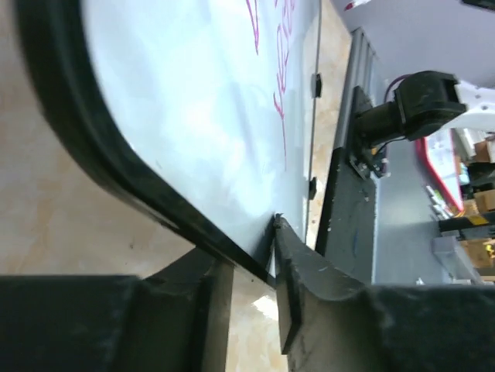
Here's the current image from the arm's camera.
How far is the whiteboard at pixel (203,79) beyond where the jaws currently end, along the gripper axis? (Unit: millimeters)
10
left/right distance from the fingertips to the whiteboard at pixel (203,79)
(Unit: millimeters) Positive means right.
-17
